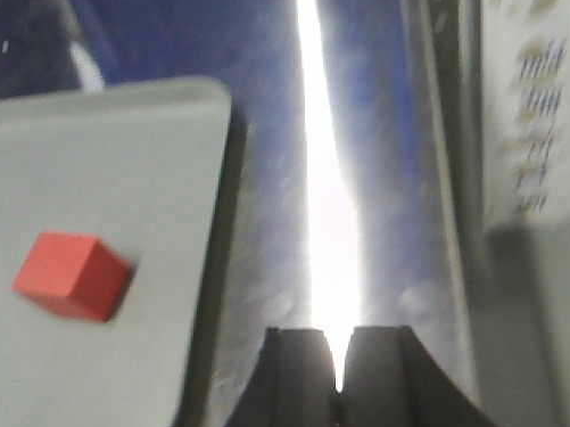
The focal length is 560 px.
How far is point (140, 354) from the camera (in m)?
0.301
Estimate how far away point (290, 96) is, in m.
0.393
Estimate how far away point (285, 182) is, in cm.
35.2
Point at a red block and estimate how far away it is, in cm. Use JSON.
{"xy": [72, 274], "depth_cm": 28.3}
